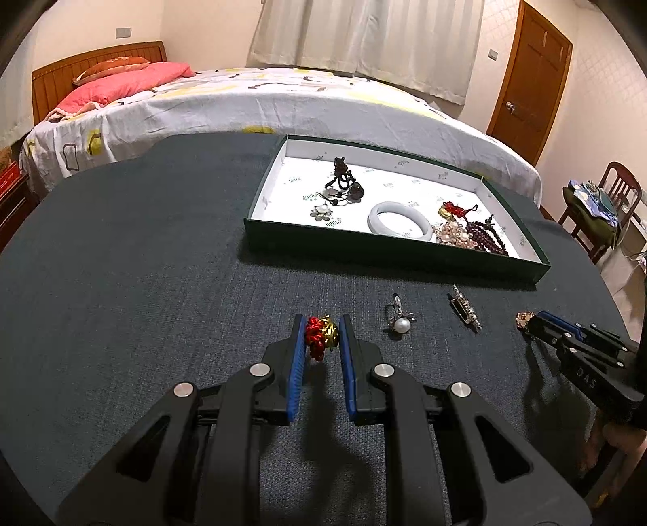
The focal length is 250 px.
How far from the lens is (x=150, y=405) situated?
102 millimetres

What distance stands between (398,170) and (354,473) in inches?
14.62

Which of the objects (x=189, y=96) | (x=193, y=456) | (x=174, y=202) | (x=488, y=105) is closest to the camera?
(x=193, y=456)

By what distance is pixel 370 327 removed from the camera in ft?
0.547

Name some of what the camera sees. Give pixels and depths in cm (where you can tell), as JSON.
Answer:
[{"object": "pearl ring", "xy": [398, 320]}, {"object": "chair", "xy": [591, 220]}, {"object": "bed", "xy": [243, 104], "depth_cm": 46.9}, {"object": "table cloth", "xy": [121, 262], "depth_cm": 16.9}, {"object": "crystal brooch", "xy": [465, 310], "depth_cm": 17.9}, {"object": "green tray", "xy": [364, 244], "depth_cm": 18.6}]

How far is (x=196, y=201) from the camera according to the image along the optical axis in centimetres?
24.1

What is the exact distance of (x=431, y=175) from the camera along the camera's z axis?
35.3cm

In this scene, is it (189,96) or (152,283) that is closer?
(152,283)

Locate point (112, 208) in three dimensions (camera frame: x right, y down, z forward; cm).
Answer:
(-25.7, -6.5, 21.8)

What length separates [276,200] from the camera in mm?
257

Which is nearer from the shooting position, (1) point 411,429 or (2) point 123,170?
(1) point 411,429

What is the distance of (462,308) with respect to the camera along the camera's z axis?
0.182 meters

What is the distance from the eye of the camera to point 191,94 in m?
0.458

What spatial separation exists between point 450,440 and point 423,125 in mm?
605

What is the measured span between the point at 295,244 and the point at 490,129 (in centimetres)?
243.5

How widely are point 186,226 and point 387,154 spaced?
0.286 m

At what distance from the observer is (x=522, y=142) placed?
1.665 metres

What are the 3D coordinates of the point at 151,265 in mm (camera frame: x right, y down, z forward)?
(-144, 3, 174)
